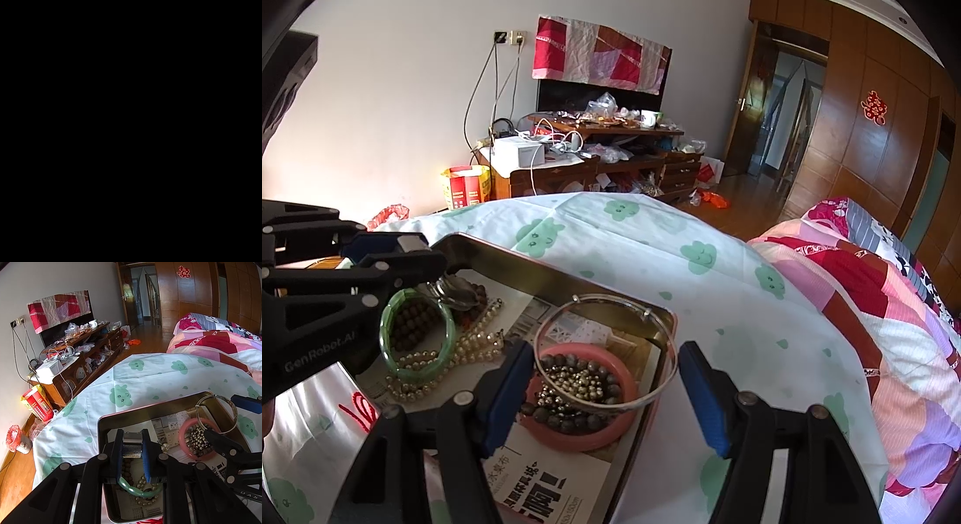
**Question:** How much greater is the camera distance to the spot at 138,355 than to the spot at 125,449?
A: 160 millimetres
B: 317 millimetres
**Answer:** B

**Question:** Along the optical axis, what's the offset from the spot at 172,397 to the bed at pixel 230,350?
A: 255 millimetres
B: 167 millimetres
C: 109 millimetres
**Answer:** A

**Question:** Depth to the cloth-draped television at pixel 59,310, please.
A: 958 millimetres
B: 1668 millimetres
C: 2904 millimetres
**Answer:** A

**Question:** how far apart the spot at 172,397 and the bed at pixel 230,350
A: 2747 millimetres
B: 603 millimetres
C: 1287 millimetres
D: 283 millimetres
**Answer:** B

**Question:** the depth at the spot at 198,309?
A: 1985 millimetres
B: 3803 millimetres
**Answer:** A

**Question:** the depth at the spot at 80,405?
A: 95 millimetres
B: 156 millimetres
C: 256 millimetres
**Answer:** C

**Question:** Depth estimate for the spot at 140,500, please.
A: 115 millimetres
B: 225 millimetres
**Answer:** A

